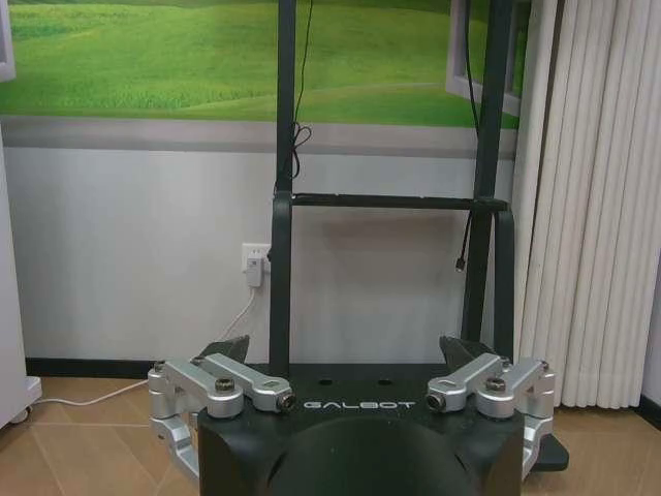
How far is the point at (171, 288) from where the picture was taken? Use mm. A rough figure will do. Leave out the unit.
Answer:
1190
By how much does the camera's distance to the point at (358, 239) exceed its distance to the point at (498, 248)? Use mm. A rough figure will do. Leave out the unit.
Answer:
240
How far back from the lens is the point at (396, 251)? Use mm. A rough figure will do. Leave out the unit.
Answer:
1179
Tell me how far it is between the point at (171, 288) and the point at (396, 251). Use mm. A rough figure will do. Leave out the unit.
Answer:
668
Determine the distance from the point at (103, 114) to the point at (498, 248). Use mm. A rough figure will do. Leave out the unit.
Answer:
1083
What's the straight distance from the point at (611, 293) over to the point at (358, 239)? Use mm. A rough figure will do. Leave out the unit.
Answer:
683
